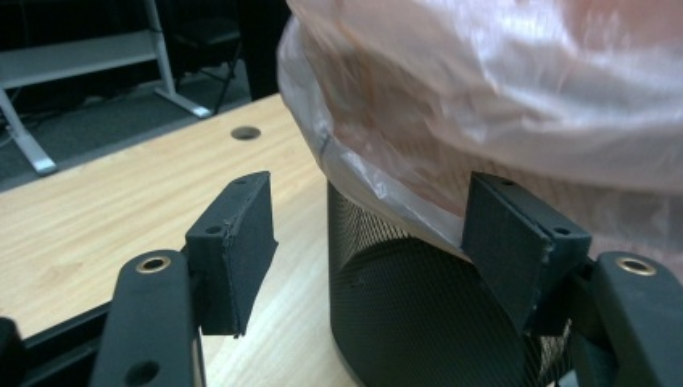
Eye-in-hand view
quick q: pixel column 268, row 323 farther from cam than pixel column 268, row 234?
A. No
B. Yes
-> B
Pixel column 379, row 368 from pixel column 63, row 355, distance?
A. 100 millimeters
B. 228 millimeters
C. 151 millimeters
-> B
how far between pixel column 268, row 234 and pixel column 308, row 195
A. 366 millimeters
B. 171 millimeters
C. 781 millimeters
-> A
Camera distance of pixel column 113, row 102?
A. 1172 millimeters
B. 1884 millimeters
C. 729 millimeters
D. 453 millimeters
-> B
